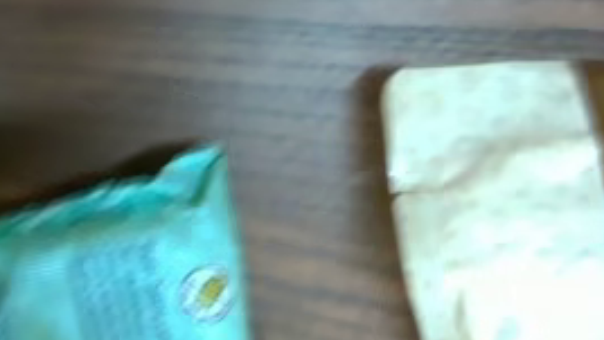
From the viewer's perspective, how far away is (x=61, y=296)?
0.478 ft

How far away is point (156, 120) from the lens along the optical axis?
0.572 ft

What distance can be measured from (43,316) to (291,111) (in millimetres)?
76

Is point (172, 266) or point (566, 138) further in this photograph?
point (566, 138)

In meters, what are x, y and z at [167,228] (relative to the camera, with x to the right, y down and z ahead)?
(-0.028, 0.012, 0.152)

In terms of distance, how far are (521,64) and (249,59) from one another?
62 millimetres

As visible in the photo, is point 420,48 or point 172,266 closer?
point 172,266

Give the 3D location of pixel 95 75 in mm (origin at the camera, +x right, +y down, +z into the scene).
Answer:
(-49, -23, 170)

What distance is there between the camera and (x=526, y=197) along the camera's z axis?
0.17 metres

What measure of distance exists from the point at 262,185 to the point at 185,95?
2.9 cm

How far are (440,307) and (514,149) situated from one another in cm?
3.8

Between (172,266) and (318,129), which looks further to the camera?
(318,129)

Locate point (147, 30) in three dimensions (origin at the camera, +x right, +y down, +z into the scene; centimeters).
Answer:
(-3.7, -3.3, 17.1)

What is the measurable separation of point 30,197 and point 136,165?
2.7 centimetres

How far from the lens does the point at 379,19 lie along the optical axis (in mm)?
182

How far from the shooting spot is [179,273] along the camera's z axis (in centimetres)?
15.2

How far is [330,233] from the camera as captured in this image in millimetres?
188

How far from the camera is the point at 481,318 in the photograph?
6.62 inches

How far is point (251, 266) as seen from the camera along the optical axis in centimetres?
18.5

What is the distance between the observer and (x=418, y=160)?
0.555 ft

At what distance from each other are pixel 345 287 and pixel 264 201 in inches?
1.19
